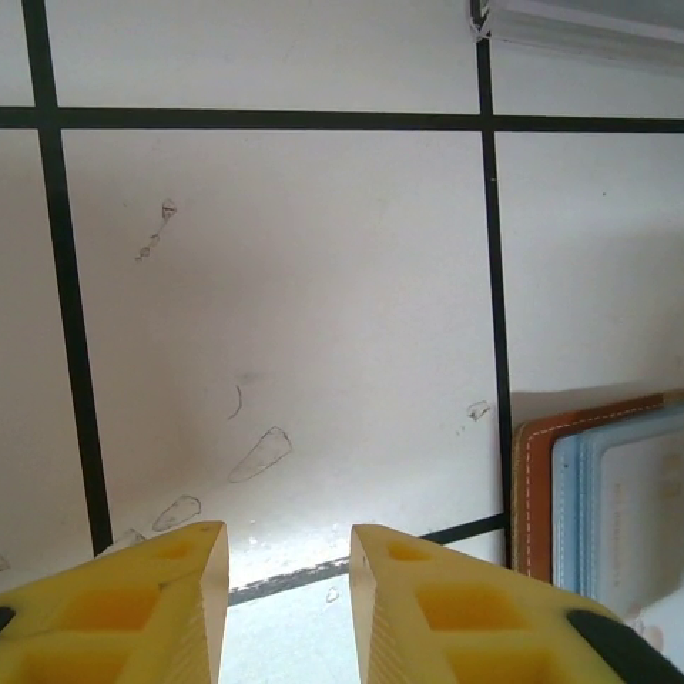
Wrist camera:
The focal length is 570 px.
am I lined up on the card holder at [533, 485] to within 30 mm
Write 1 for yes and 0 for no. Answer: 0
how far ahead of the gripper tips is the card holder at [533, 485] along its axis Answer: 40 mm
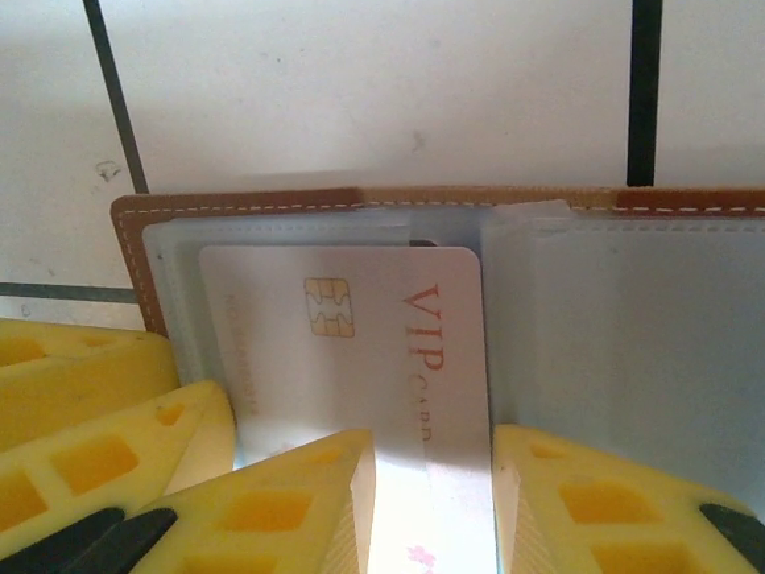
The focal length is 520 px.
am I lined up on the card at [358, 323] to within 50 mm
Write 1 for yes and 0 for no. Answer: 1
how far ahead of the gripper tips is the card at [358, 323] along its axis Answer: 10 mm
